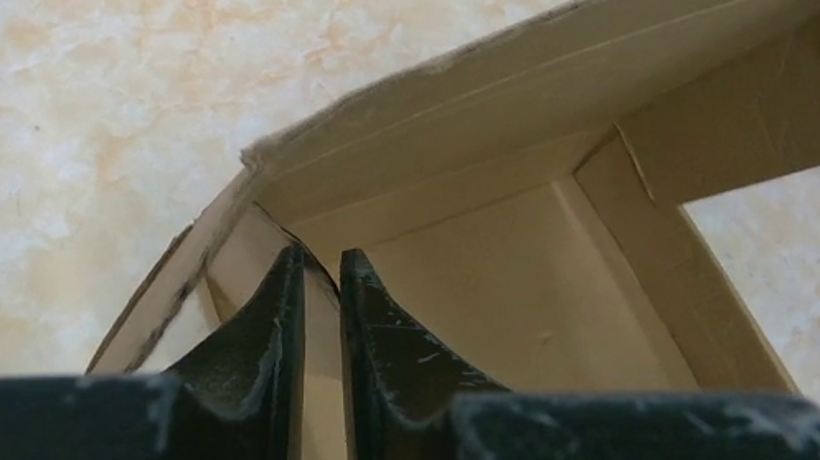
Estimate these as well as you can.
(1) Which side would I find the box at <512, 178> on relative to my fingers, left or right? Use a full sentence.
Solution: Horizontally, the box at <512, 178> is offset from the gripper to the right.
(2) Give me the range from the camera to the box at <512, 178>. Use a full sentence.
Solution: The distance between the lens and the box at <512, 178> is 376 mm.
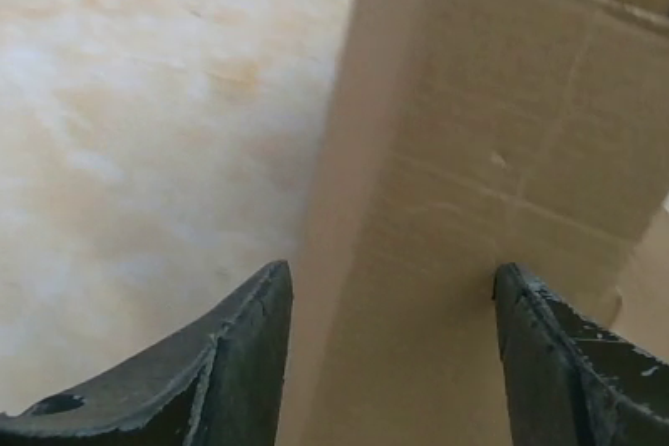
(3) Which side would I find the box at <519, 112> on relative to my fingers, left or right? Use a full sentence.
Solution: Horizontally, the box at <519, 112> is offset from the gripper to the right.
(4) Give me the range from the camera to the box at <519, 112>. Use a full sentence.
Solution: The distance between the lens and the box at <519, 112> is 132 mm.
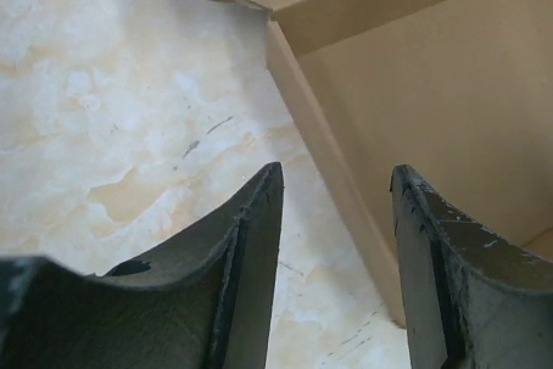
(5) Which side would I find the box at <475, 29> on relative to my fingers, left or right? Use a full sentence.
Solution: Horizontally, the box at <475, 29> is offset from the gripper to the right.
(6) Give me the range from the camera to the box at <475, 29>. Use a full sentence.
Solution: The distance between the lens and the box at <475, 29> is 355 mm.
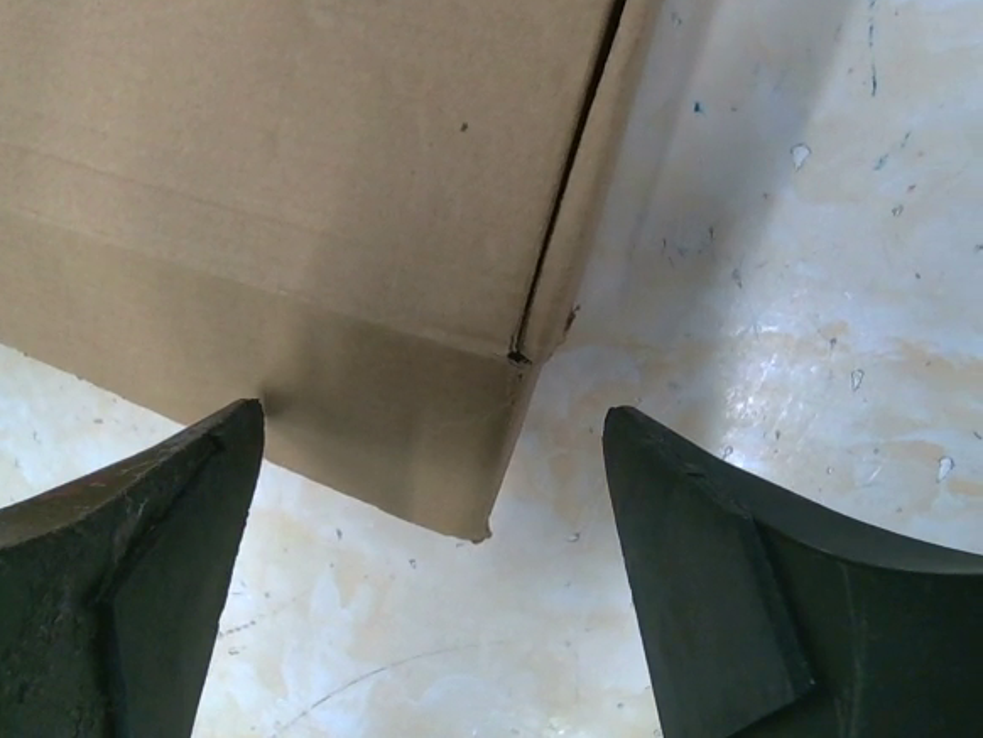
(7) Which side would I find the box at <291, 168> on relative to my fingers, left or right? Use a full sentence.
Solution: Horizontally, the box at <291, 168> is offset from the gripper to the left.
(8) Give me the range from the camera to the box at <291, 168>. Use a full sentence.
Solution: The distance between the lens and the box at <291, 168> is 143 mm.
